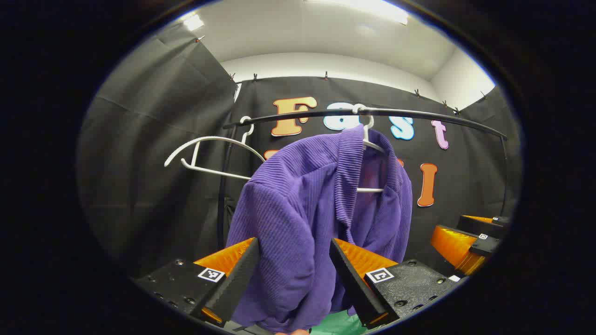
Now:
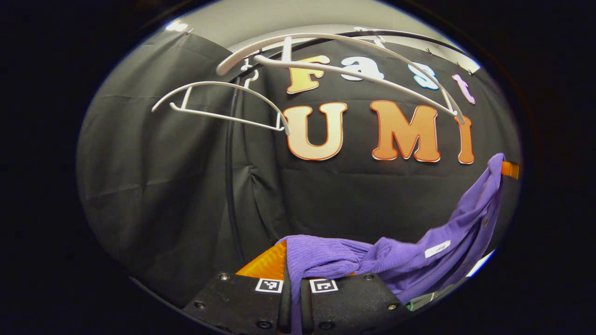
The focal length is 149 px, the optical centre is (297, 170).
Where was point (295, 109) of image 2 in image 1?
[275, 152]
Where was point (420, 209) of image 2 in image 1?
hidden
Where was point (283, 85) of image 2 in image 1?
[269, 127]
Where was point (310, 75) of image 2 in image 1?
[295, 119]
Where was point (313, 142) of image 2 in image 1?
hidden
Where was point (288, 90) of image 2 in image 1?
[273, 132]
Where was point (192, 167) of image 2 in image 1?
[176, 194]
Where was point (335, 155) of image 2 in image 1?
hidden
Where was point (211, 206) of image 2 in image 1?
[190, 231]
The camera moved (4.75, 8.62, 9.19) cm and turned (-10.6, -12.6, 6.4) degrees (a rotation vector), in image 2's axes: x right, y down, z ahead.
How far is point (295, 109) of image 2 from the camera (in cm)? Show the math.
In image 1: (275, 152)
Lens distortion: too large to triangulate
Depth by eye: about 69.9 cm
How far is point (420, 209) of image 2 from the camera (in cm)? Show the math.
In image 1: hidden, so can't triangulate
Depth by eye: about 50.0 cm
